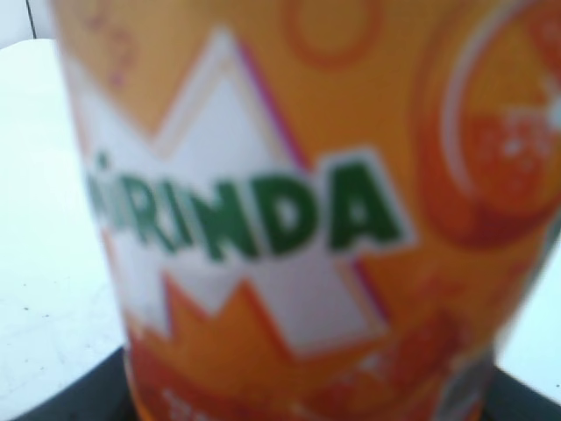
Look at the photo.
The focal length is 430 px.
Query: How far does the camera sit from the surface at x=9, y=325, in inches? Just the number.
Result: 8.1
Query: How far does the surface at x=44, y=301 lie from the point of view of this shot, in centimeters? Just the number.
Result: 21.9
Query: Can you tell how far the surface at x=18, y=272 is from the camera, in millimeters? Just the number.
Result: 235
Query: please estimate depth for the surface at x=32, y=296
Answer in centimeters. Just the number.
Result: 22.1
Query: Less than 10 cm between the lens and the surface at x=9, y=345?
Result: no
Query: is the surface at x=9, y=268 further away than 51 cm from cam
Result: no
